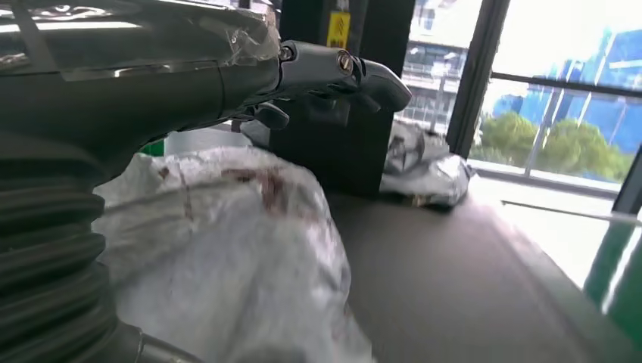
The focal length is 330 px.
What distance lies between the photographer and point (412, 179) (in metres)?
0.43

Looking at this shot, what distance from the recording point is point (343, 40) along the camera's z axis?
359mm

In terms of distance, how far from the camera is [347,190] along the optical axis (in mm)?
409
